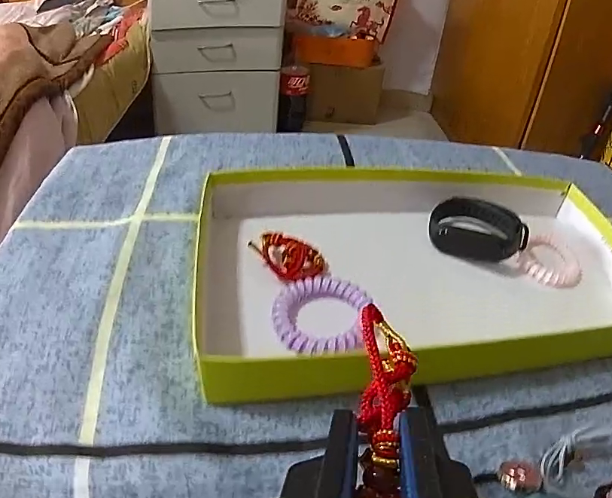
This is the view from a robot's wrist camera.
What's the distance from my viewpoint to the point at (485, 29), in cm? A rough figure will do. approx. 124 centimetres
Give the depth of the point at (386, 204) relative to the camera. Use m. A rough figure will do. approx. 0.32 metres
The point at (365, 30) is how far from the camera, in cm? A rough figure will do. approx. 149 centimetres
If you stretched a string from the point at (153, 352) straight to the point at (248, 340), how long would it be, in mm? approx. 48 millimetres
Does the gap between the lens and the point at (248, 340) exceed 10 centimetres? yes
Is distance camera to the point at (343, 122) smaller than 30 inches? no
